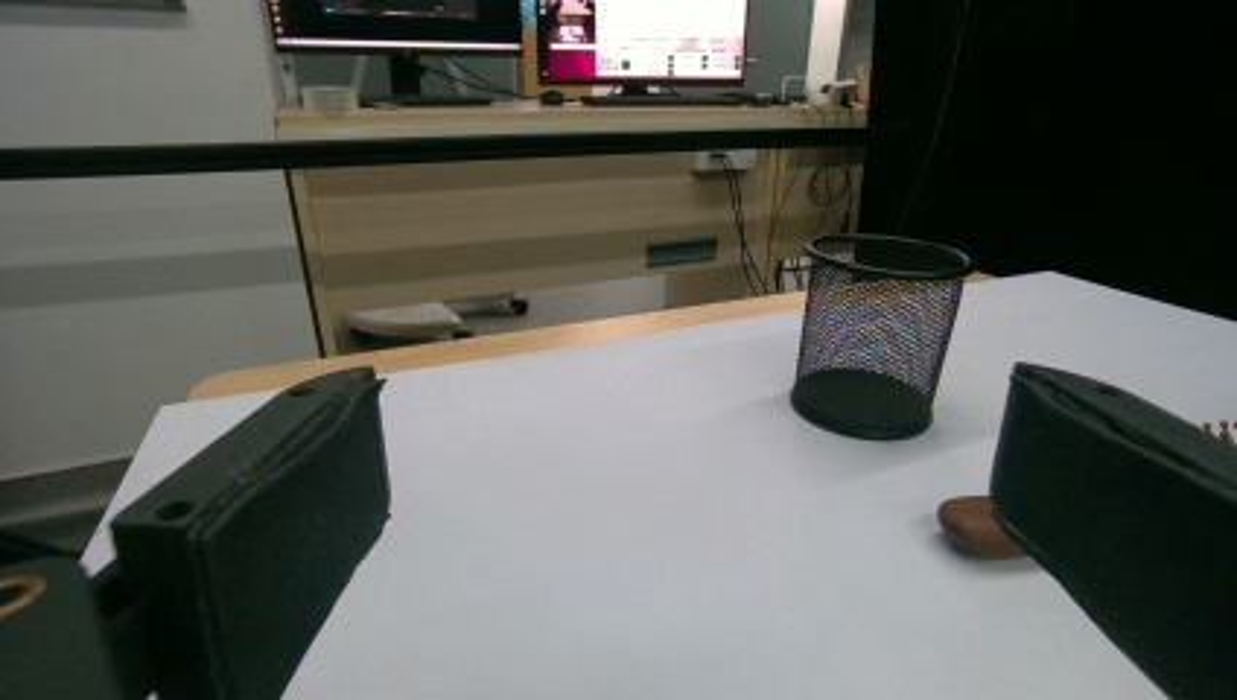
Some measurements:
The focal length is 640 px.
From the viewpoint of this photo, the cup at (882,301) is 12.9 in away.
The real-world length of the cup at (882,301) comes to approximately 4.8 in.
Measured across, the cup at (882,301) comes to 2.9 in.
